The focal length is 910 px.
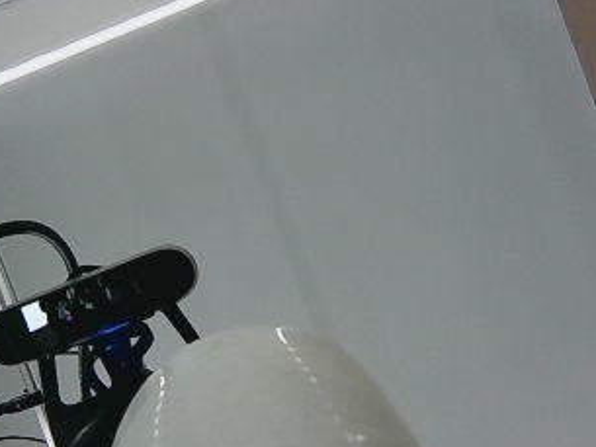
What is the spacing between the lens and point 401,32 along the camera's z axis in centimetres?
243.6

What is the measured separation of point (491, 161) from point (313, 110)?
0.486 m

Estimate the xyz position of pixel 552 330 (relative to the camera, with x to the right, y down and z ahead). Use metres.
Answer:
(0.666, 0.284, 2.448)

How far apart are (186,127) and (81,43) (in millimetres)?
368

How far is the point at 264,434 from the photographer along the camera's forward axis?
140 mm

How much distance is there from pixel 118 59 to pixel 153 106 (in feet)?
0.523

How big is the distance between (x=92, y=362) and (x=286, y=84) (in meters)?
2.134

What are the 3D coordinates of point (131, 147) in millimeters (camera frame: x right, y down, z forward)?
(-453, -208, 2461)

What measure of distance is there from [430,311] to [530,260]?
291 mm

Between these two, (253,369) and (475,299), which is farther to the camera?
(475,299)

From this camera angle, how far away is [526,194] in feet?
8.014

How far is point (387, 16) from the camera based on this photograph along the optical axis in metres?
2.436

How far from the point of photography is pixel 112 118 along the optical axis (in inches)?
96.81

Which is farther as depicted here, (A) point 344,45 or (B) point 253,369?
(A) point 344,45

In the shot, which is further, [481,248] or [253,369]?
[481,248]

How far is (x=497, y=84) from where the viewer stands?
2.436 m

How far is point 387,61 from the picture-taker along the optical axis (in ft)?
8.005

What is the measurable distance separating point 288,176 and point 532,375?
83.6cm

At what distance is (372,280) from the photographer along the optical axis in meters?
2.458

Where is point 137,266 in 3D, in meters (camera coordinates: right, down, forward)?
(-0.064, 0.017, 0.359)

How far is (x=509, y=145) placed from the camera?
96.05 inches
